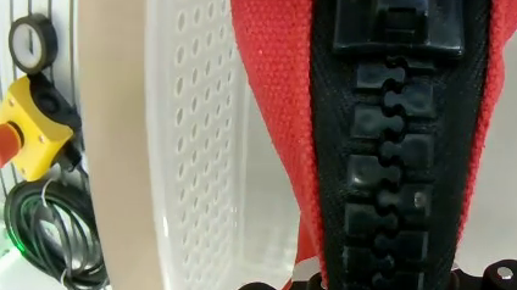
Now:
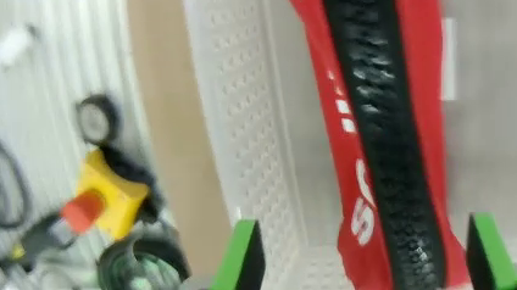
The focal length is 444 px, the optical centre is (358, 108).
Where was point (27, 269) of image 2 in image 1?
out of view
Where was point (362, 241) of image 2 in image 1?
out of view
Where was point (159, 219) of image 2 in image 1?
[77, 168]
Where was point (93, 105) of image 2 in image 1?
[30, 26]
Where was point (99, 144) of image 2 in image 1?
[28, 71]
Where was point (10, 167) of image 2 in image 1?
out of view
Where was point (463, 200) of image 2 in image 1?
hidden
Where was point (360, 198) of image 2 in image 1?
hidden
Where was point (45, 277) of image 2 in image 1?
out of view
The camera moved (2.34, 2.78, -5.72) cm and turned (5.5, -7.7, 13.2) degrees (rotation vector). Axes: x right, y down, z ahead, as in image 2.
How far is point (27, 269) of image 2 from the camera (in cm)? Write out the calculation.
In image 1: out of view, so can't triangulate
Depth by eye ~ 53.7 cm
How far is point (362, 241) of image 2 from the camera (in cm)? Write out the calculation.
In image 1: out of view, so can't triangulate
Depth by eye ~ 22.6 cm
